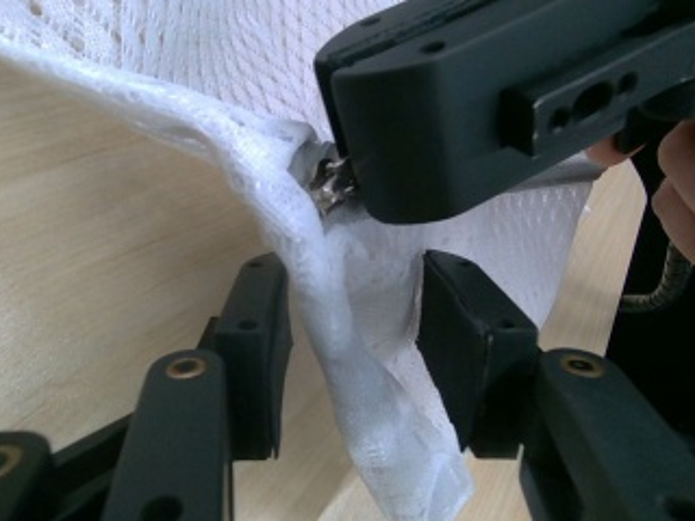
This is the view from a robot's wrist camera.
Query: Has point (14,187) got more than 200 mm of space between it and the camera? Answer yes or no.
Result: no
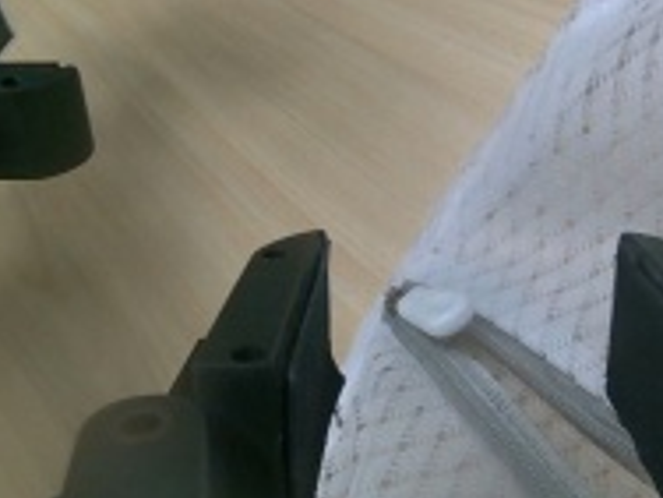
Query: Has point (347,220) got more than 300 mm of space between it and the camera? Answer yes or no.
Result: no
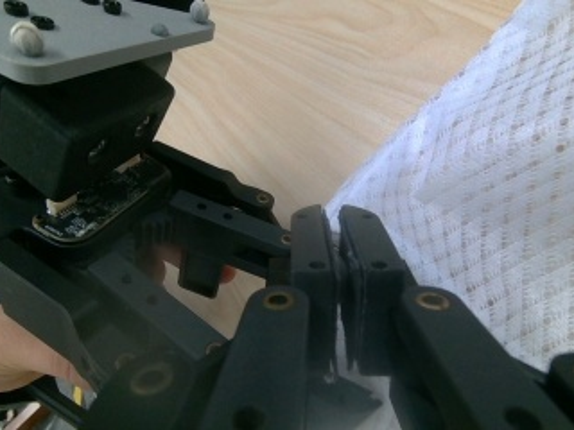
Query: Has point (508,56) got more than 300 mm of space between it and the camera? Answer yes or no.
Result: no
